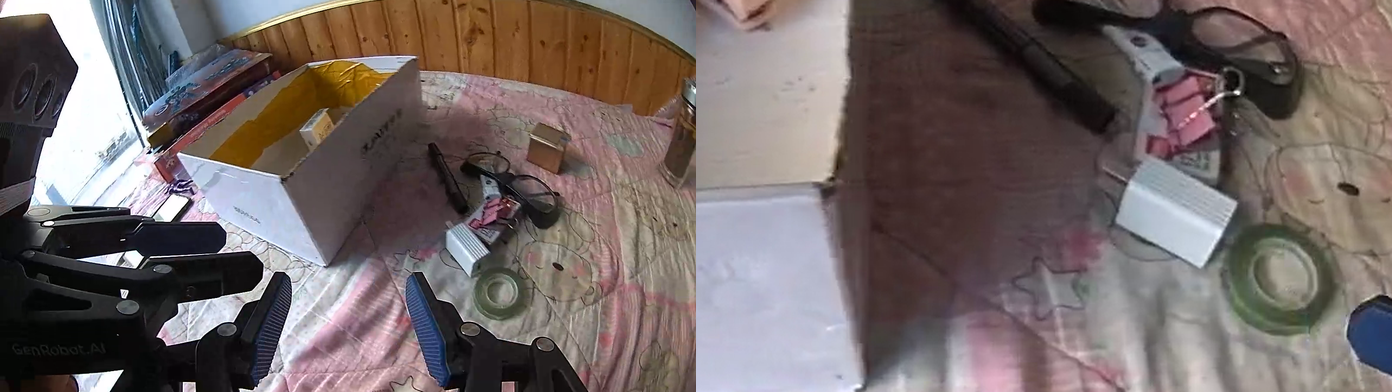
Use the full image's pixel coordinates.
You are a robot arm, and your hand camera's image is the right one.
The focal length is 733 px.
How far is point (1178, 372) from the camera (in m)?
0.274
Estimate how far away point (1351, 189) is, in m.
0.334
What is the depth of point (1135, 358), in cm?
27.4
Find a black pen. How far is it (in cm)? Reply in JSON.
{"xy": [1016, 47], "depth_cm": 34.2}
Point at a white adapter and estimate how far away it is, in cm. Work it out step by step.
Location: (1176, 213)
Edges: (1125, 187), (1224, 236)
Apparent span = √((1224 - 1125)² + (236 - 187)²) = 110 px
True span ≈ 4.3 cm
Distance = focal length · true span / apparent span = 733 · 4.3 / 110 = 28.7 cm
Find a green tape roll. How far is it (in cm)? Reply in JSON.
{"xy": [1277, 278], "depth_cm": 30.1}
